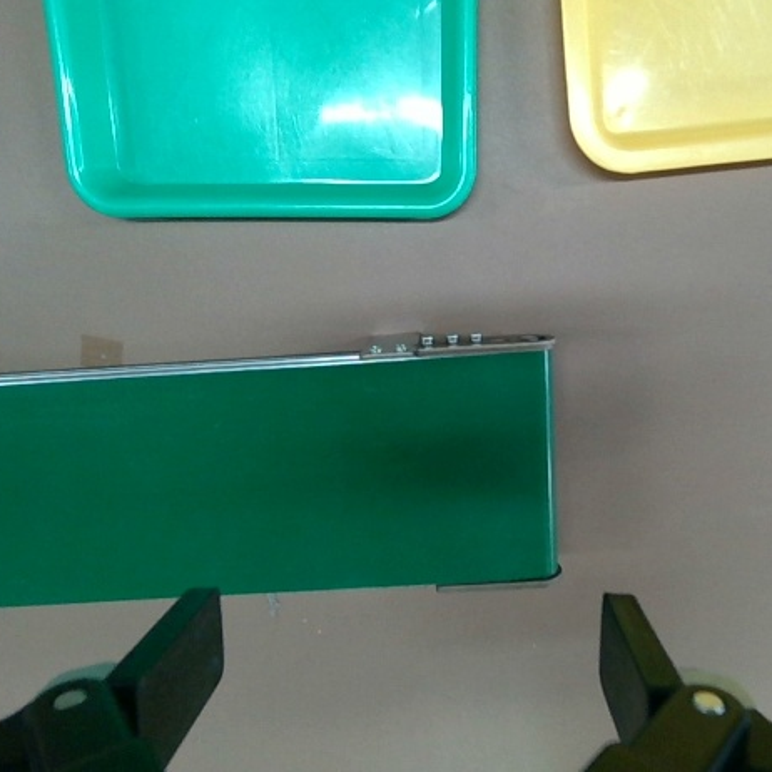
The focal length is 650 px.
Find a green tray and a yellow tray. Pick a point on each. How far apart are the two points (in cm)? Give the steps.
Green tray: pixel (256, 187), depth ≈ 41.7 cm
Yellow tray: pixel (757, 136), depth ≈ 39.6 cm
Gap across the image ≈ 31.6 cm
Depth gap = 41.7 − 39.6 = 2.1 cm
Straight-line distance = √(gap across the image² + depth gap²) = √(31.6² + 2.1²) = 31.7 cm
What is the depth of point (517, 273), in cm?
43.6
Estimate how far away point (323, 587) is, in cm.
41.6
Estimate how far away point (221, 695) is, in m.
0.523
